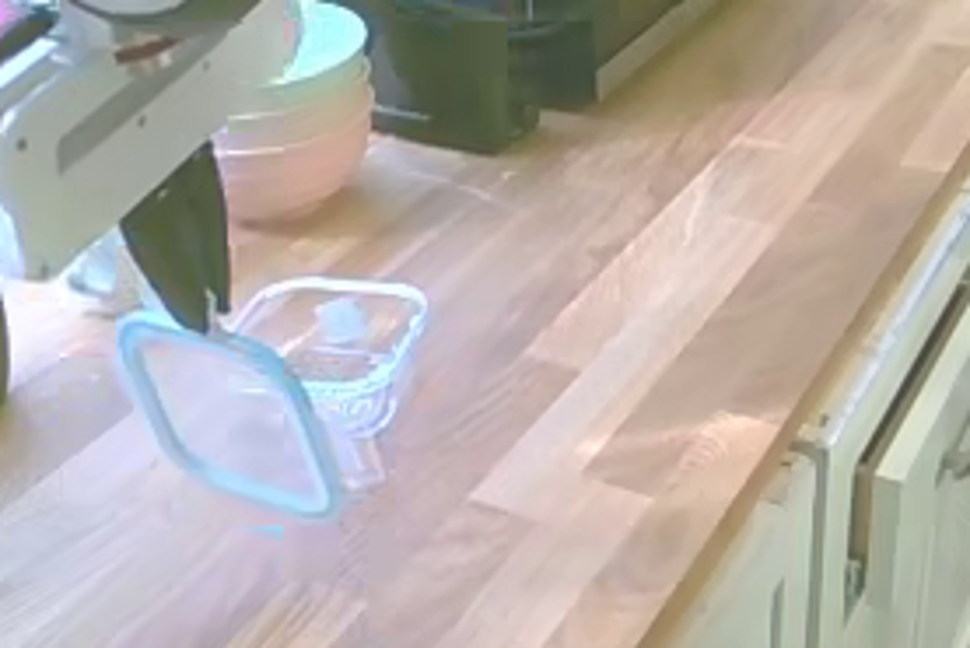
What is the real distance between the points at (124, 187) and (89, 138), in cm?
3.0
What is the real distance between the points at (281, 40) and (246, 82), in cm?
3.1
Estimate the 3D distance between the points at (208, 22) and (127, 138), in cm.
17.0
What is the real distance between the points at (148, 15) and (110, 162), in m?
0.169
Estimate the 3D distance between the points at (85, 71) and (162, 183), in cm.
8.2
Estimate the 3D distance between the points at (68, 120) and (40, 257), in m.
0.055
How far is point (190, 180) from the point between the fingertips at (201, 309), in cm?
8.0
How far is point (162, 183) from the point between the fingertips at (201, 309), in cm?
9.1
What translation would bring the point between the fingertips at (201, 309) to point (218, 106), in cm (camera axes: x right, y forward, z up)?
2.0, -5.4, 9.7
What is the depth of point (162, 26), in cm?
41.9
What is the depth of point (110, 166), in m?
0.570
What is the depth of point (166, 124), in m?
0.597
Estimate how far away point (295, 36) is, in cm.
66.8
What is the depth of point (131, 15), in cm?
41.6
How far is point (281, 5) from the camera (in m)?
0.653
